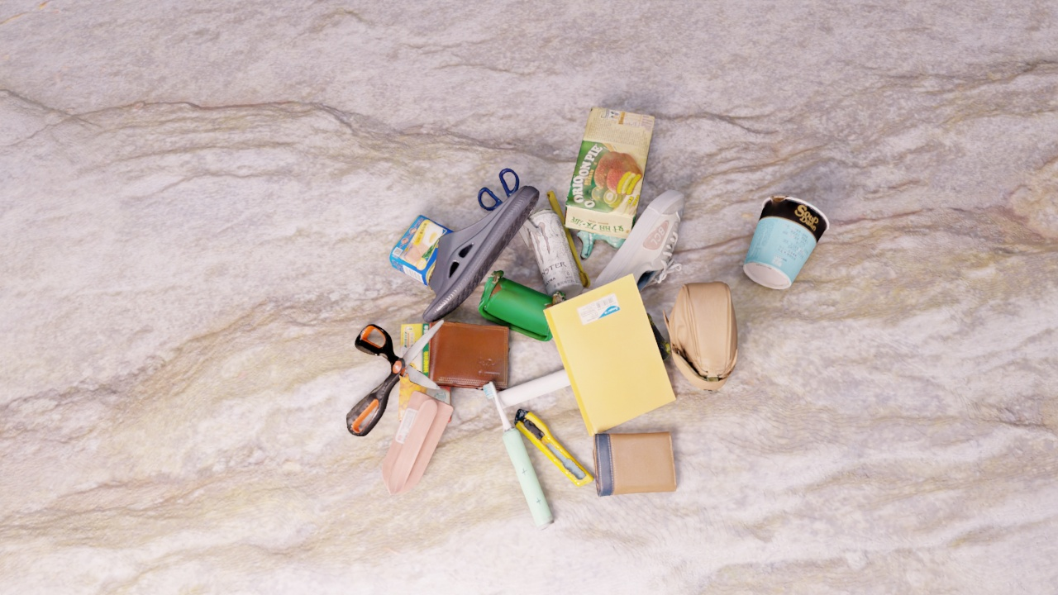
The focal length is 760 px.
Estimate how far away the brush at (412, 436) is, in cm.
107.6
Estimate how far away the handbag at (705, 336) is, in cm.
108.8
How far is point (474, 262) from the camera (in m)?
1.138
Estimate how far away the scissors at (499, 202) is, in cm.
125.6
